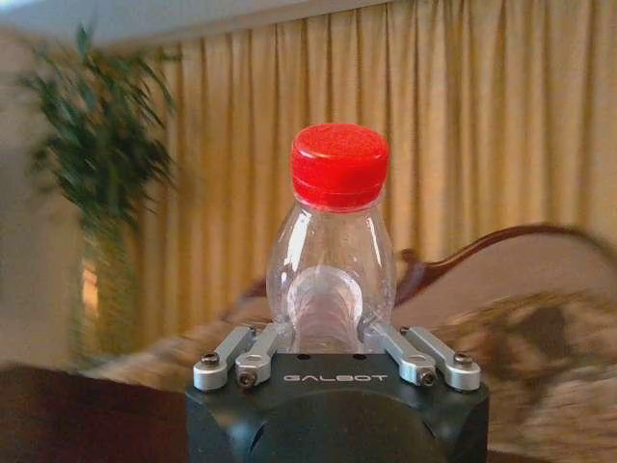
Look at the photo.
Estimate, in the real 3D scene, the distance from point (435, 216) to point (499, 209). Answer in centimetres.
34.8 centimetres
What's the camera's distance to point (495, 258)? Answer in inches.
58.1 inches
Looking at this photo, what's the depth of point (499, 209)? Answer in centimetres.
201.2 centimetres
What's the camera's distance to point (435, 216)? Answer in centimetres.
202.0 centimetres
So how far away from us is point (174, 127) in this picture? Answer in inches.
103.0 inches
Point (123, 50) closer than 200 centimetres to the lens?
nope
